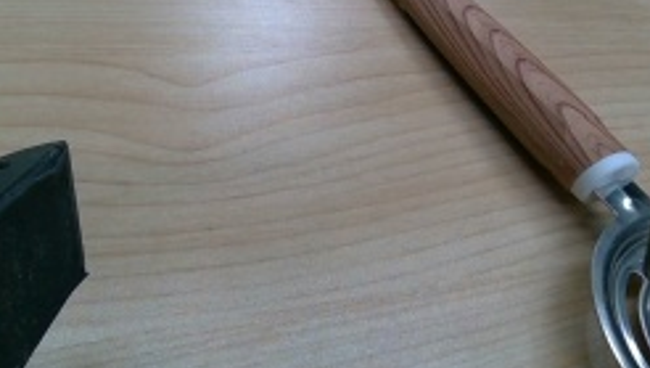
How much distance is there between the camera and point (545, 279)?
14.8 cm

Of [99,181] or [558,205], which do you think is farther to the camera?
[558,205]

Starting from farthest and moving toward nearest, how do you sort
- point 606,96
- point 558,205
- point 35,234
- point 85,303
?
point 606,96, point 558,205, point 85,303, point 35,234

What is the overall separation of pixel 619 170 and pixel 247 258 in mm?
99

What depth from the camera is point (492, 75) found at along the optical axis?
176 mm

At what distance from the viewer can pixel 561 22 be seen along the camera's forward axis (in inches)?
9.07

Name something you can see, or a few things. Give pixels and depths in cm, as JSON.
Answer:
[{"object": "wooden-handled metal spoon", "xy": [498, 67], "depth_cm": 17.6}]

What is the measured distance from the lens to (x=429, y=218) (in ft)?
0.50

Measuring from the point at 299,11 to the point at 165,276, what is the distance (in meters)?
0.11

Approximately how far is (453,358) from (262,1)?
0.13 m

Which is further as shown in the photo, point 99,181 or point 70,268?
point 99,181

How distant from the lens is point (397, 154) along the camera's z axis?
0.17 metres

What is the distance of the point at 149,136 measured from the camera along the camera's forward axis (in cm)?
15.0

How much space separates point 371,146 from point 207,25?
0.225 ft

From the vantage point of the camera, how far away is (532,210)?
0.16 m

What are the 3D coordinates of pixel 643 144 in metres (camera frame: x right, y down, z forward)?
(0.105, -0.013, 0.191)

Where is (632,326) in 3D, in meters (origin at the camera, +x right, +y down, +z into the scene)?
(0.065, 0.030, 0.125)

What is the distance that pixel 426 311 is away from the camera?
0.14 m
